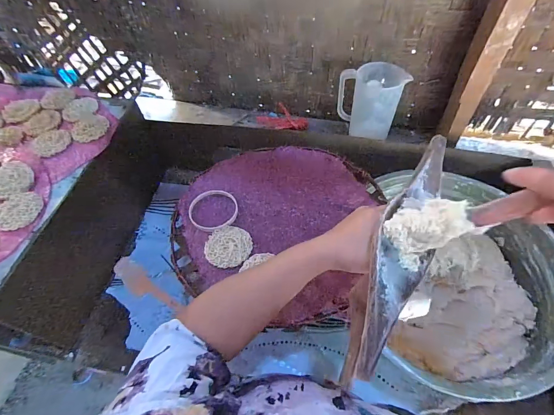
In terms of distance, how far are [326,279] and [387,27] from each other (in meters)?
0.555

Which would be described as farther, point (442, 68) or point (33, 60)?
point (33, 60)

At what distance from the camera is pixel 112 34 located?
0.837m

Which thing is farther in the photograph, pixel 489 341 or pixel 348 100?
pixel 348 100

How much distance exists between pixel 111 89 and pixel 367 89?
29.03 inches

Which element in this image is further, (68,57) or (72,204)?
(68,57)

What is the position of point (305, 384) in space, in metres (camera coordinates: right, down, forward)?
(0.031, 0.193, 0.342)

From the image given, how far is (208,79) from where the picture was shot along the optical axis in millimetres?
922

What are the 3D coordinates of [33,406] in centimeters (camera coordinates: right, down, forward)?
(-103.5, 84.6, 133.3)

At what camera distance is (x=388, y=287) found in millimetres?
283

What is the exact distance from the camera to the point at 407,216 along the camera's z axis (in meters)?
0.291

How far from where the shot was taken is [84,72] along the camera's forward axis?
0.968 meters

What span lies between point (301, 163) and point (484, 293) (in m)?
0.432

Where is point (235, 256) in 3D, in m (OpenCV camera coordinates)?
(-0.070, 0.083, 0.528)

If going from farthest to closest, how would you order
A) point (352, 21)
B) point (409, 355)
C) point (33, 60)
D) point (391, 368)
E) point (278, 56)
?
point (33, 60) → point (278, 56) → point (352, 21) → point (391, 368) → point (409, 355)

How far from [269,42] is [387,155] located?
40.1cm

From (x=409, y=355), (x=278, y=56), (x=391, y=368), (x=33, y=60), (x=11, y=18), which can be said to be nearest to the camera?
(x=409, y=355)

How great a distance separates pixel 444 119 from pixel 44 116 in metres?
0.953

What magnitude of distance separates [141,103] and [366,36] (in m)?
0.710

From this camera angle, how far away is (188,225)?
1.879 feet

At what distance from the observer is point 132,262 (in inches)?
30.24

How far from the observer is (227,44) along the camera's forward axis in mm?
798

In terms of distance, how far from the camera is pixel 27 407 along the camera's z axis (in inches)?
51.58
